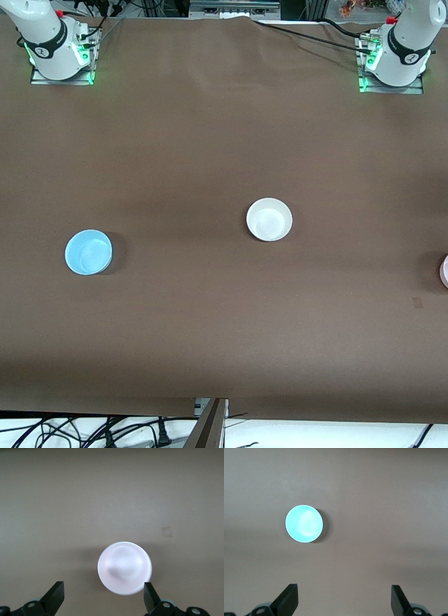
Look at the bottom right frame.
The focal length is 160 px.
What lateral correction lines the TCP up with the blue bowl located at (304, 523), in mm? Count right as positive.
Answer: -162
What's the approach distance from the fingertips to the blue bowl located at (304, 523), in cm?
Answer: 38.3
